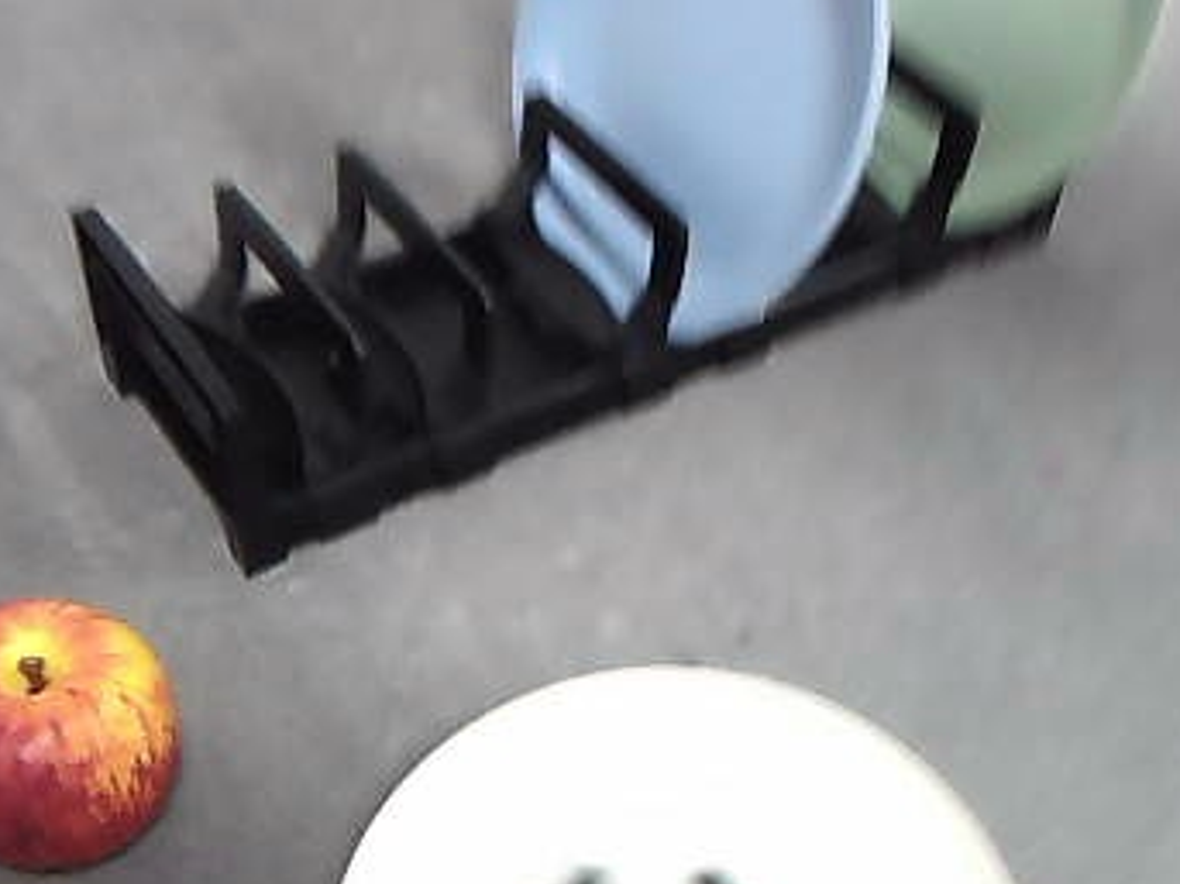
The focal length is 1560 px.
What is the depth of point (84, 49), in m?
0.752
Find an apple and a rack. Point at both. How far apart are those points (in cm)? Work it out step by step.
Apple: at (39, 717), depth ≈ 43.4 cm
Rack: at (342, 390), depth ≈ 58.4 cm
Difference across the image ≈ 12.3 cm
Depth difference = 58.4 − 43.4 = 15.0 cm
Straight-line distance = √(difference across the image² + depth difference²) = √(12.3² + 15.0²) = 19.4 cm
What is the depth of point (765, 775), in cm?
51.0
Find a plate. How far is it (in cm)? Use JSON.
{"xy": [703, 15], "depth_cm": 61.5}
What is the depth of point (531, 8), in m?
0.652
